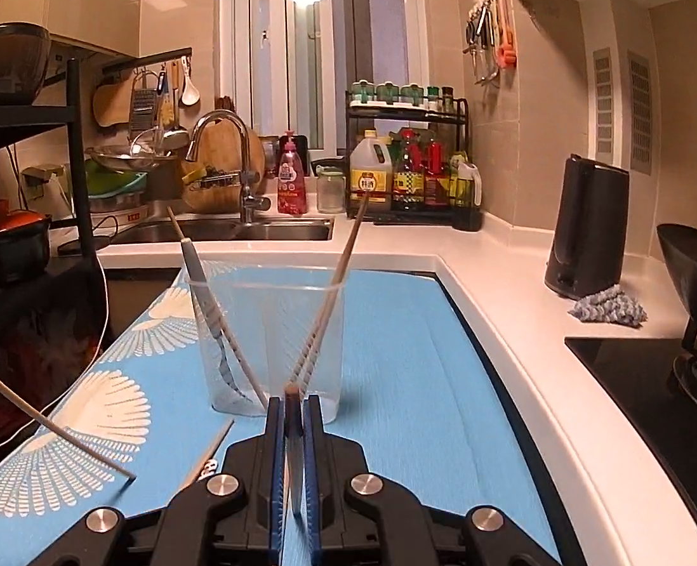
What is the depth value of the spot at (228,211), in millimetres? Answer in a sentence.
The distance from the camera to the spot at (228,211) is 1300 millimetres.
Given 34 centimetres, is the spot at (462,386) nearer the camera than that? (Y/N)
N
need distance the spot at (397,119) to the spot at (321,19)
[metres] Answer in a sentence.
The estimated distance from the spot at (321,19) to the spot at (397,119) is 0.510 metres.
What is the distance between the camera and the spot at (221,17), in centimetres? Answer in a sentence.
The spot at (221,17) lies at roughly 117.2 centimetres from the camera.
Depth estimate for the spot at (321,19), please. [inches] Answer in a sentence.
The distance from the camera to the spot at (321,19) is 48.6 inches.
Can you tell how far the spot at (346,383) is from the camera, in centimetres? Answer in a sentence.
In camera coordinates, the spot at (346,383) has a depth of 45.8 centimetres.
